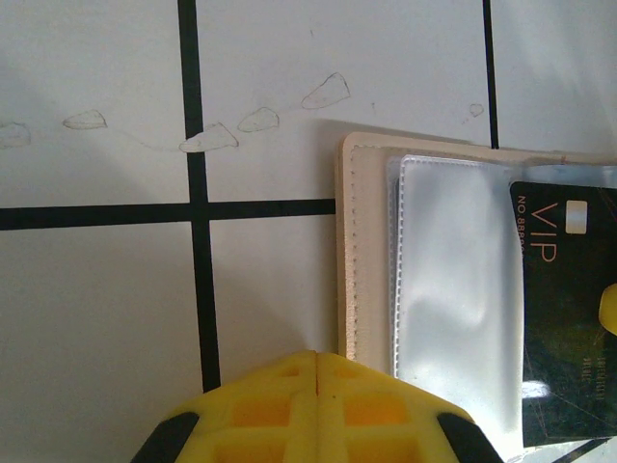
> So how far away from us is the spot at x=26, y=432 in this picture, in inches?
About 2.7 in from the camera.
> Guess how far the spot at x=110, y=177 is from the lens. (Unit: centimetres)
Somewhere near 7.5 cm.
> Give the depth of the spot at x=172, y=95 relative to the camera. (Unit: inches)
Depth: 3.2 in.
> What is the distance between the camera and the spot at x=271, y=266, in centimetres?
9.1 cm from the camera.
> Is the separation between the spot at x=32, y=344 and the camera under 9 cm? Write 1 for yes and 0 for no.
1
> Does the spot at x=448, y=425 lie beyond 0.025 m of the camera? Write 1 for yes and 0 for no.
1
